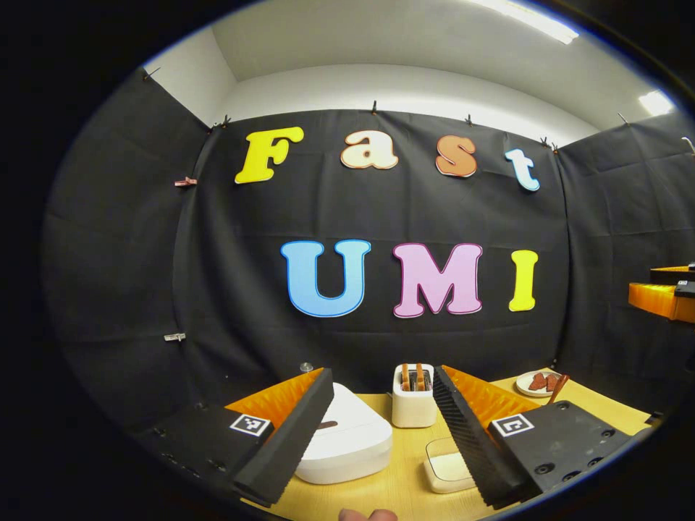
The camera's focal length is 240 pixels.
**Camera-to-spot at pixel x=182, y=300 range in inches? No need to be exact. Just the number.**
31

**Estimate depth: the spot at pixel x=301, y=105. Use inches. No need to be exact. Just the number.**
35

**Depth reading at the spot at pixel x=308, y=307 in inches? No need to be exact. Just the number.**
32

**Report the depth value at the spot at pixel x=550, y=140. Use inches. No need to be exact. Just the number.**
32

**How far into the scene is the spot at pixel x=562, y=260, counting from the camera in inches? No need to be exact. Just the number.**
28

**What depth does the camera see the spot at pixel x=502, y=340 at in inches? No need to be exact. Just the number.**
29

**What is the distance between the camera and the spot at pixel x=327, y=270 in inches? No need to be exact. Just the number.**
32

